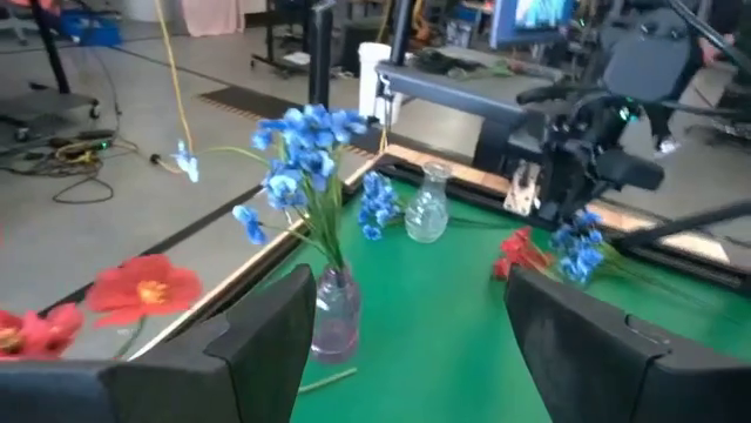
- How do I get my jaws over to the green flower stem at (350, 371)? Need all three directions.
- left 4.4 cm, down 26.7 cm, forward 25.7 cm
- Relative to the gripper, how far over to the left or right is the blue flower at (243, 213)?
- left 12.0 cm
- What is the depth gap between the gripper fingertips and the blue flower at (243, 213), along the approach direction only?
- ~19.2 cm
